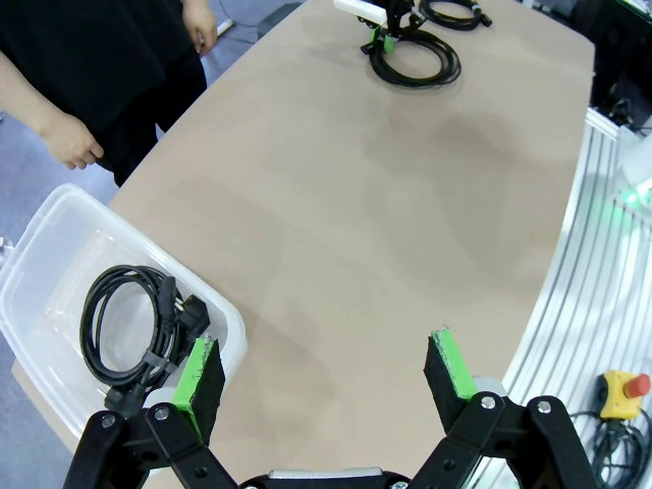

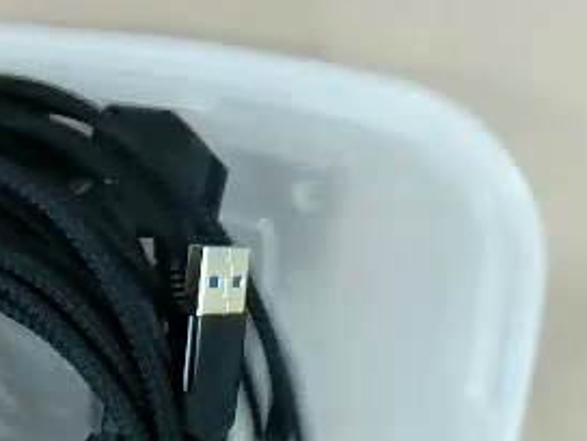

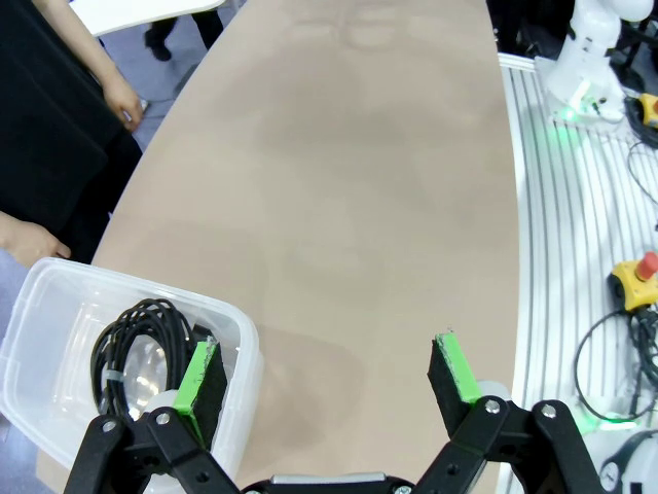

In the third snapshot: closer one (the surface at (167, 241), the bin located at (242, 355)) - the bin located at (242, 355)
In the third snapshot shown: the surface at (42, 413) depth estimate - 34.7 centimeters
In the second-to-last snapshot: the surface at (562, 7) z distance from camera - 26.0 centimeters
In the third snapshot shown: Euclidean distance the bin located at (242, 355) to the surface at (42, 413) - 32.2 centimeters
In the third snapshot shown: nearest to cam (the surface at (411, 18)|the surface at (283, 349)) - the surface at (283, 349)
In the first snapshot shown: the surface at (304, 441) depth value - 37.8 centimeters
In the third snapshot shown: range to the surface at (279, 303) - 43.7 centimeters
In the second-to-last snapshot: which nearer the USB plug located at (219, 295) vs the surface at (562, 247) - the USB plug located at (219, 295)
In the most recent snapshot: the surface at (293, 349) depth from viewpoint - 41.0 centimeters
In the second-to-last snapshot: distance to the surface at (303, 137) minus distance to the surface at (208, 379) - 12.9 centimeters
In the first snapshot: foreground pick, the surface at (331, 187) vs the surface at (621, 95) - the surface at (331, 187)
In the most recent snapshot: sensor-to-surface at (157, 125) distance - 186.2 centimeters
